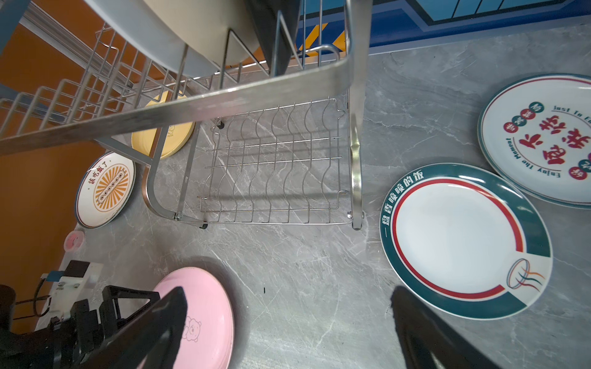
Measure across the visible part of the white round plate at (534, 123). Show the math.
True size ≈ 18.4 cm
Edge pixels: (534, 77), (534, 195)
Size in pixels = 195 - 77 = 118 px
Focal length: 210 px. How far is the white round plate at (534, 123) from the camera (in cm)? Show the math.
Depth = focal length · true size / size in pixels = 210 · 18.4 / 118 = 32.7 cm
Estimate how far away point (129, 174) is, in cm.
54.4
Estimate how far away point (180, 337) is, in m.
0.09
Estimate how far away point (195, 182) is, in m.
0.48
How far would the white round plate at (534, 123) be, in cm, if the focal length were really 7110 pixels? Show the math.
Depth = focal length · true size / size in pixels = 7110 · 18.4 / 118 = 1108.7 cm
